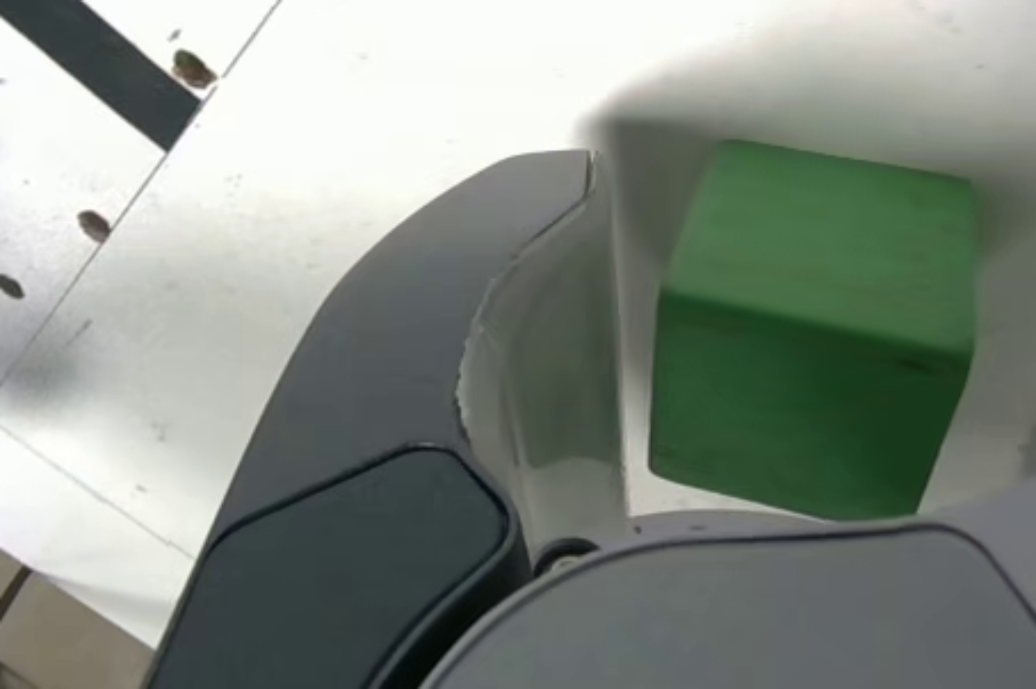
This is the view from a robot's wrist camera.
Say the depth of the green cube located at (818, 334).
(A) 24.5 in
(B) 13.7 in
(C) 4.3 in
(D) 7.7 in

C

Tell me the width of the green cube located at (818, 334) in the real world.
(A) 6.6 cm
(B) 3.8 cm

B

